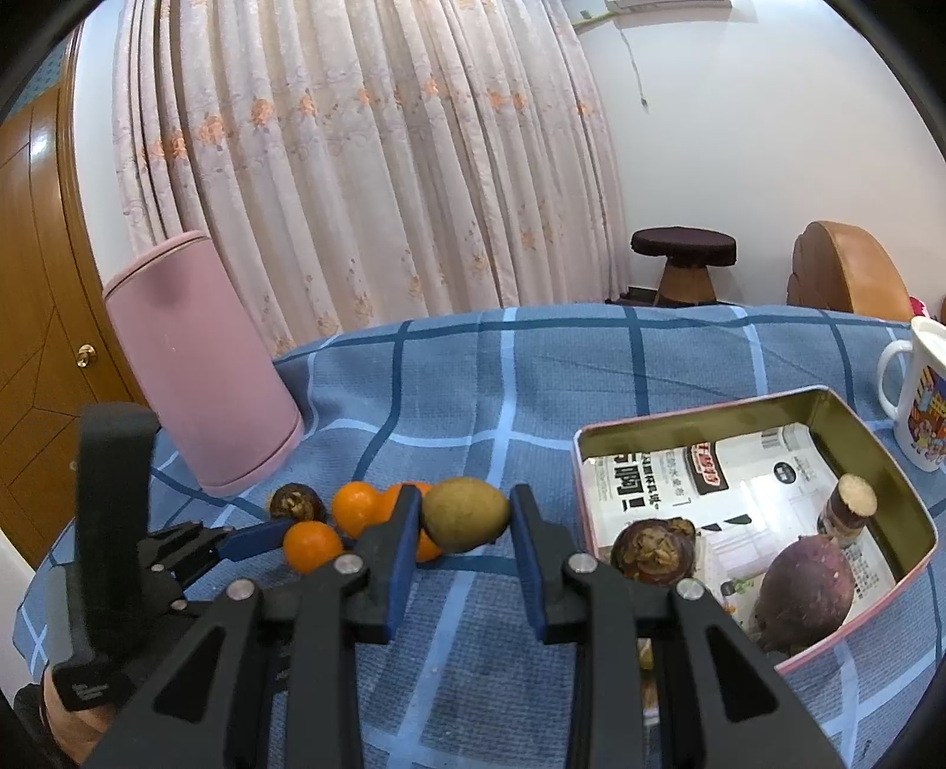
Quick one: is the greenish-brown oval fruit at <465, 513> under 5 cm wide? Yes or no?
yes
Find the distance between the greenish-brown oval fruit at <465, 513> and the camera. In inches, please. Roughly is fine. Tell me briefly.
The distance between the lens and the greenish-brown oval fruit at <465, 513> is 4 in.
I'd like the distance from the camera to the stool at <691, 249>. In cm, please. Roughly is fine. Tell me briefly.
The camera is separated from the stool at <691, 249> by 143 cm.
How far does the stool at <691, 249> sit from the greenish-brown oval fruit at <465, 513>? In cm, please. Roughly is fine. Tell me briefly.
Straight-line distance, the greenish-brown oval fruit at <465, 513> to the stool at <691, 249>: 194 cm.
